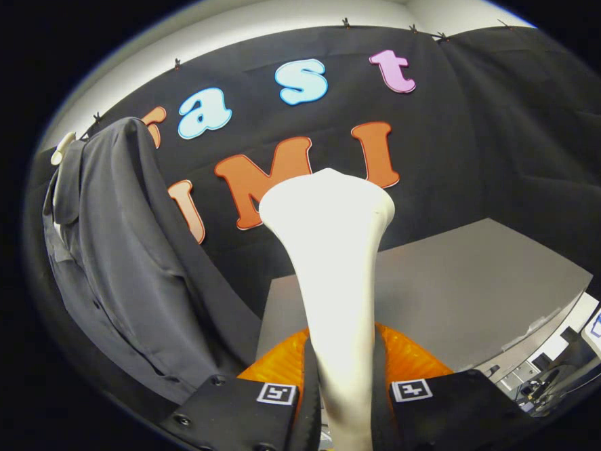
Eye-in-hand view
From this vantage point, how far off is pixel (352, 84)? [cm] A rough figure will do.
Close to 74 centimetres.
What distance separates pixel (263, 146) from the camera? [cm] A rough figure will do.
Roughly 79 centimetres from the viewpoint.
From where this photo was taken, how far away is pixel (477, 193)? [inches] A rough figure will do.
The depth is 35 inches.
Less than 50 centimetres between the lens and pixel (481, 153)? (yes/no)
No.
